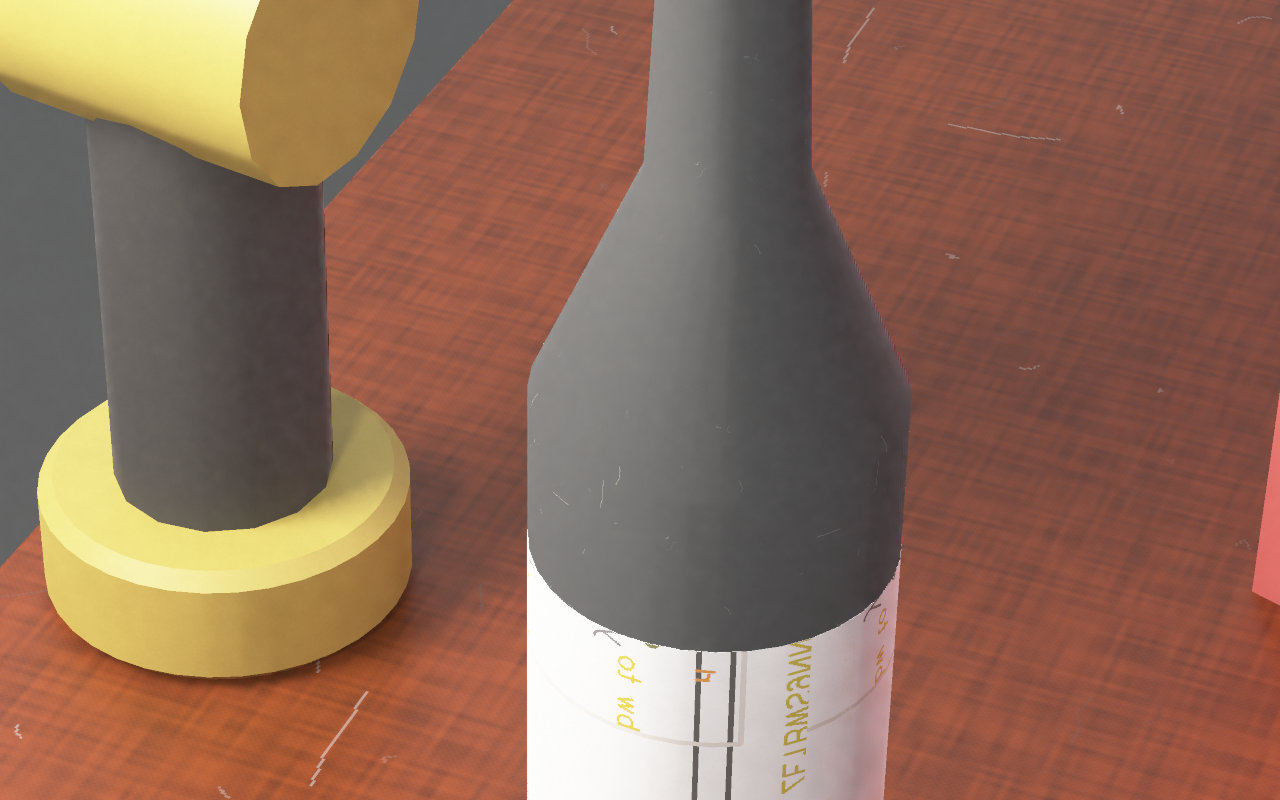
Query: Please tell me whether the point at (758,788) or the point at (295,465) is farther from the camera.
Result: point at (295,465)
Query: When you look at this picture and think about how far things are from the camera, which would you say is nearer, the point at (935,289) or the point at (162,145)?
Result: point at (162,145)
Query: Estimate the true distance between the point at (758,788) and the point at (295,465). Measure in inches. Leave out the unit.
Result: 9.1
Query: How far does the camera sit from the point at (196,703) (inches)? Leave out the unit.
Result: 37.6
Query: In this picture, how far from the camera is the point at (332,343) (inches)? Leave out the unit.
Result: 42.8
Query: What's the z-distance of the point at (1042,1) from the camera (inches)? Leave out the unit.
Result: 49.5
